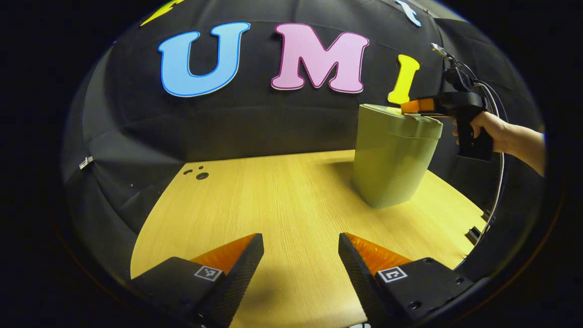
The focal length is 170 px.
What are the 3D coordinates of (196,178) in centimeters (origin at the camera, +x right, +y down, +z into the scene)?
(-37.9, 6.5, 56.4)

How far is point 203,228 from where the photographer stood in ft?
1.156

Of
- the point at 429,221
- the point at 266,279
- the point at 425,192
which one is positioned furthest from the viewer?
the point at 425,192

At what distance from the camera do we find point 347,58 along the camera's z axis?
0.448m

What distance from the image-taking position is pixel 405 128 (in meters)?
0.268

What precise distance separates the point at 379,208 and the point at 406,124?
0.297 metres

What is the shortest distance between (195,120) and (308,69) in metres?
0.457

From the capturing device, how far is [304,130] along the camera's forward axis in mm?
637

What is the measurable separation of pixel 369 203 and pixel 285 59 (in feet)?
1.937

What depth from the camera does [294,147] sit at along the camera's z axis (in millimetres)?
681

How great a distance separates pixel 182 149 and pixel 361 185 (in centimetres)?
71.0

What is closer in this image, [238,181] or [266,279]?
[266,279]

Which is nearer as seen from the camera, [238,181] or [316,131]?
[238,181]

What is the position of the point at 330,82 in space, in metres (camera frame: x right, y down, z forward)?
(0.140, -0.337, 0.508)

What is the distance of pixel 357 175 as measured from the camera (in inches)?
19.62

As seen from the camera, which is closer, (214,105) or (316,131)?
(214,105)

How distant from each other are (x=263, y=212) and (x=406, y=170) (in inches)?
15.68

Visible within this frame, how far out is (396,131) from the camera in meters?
0.284

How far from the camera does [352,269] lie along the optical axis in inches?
3.78

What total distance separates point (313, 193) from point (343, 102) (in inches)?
16.14

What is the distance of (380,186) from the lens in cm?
38.4

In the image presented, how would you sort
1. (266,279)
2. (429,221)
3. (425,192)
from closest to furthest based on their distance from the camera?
1. (266,279)
2. (429,221)
3. (425,192)

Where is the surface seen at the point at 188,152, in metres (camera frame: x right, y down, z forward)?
(-0.443, -0.055, 0.598)
